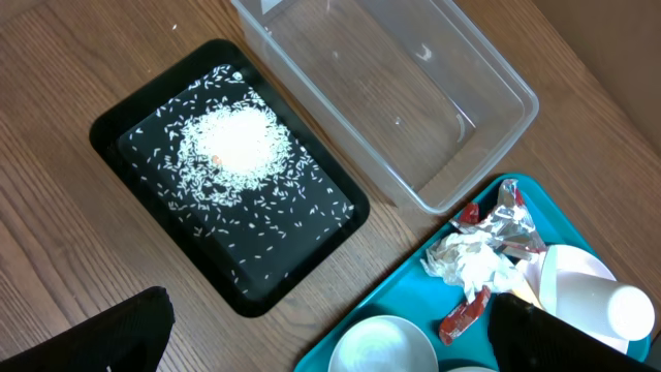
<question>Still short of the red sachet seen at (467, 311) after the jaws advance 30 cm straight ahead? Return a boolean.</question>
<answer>false</answer>
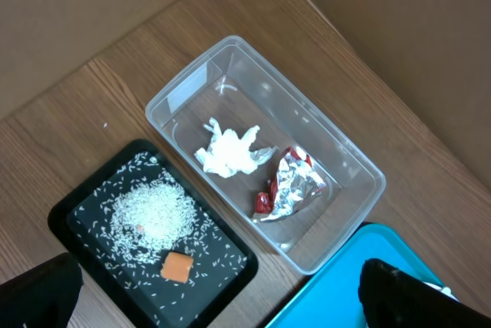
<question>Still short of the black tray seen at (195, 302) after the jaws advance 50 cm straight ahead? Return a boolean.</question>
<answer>false</answer>
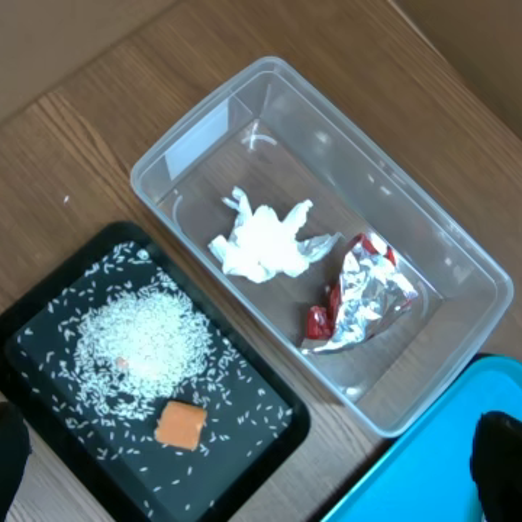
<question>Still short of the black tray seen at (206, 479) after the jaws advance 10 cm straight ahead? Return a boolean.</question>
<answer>true</answer>
